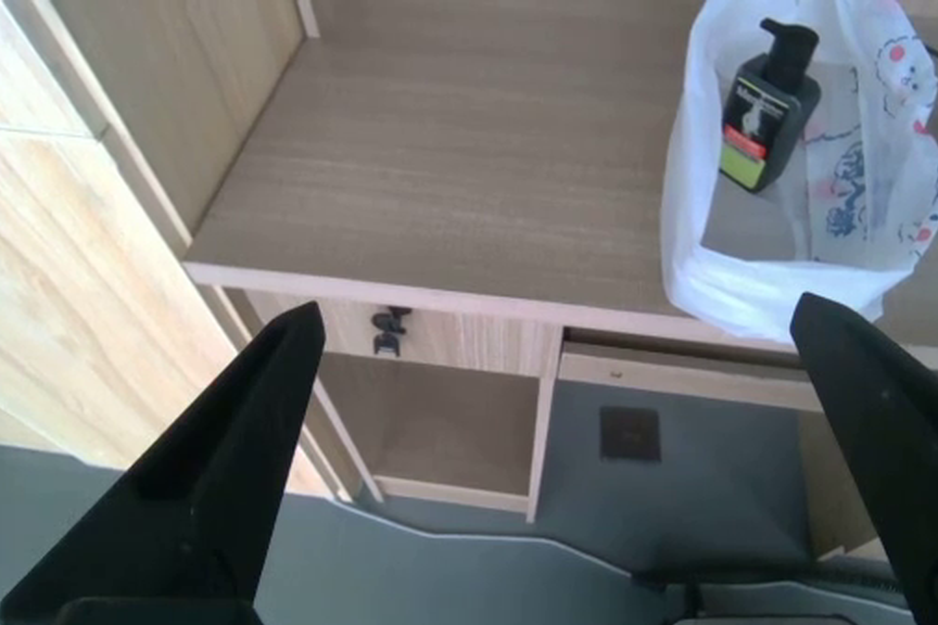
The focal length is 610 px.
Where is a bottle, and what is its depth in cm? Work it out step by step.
Pixel: (772, 101)
Endpoints: (733, 87), (804, 121)
Span in the image = √((804 − 733)² + (121 − 87)²) = 79 px
Actual span ≈ 6.0 cm
Depth = focal length × actual span / span in the image = 610 × 6.0 / 79 = 46.3 cm
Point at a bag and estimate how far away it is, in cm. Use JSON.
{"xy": [829, 238], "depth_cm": 48.3}
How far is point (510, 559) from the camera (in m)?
1.030
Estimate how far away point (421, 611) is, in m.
0.989
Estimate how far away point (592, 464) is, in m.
1.105
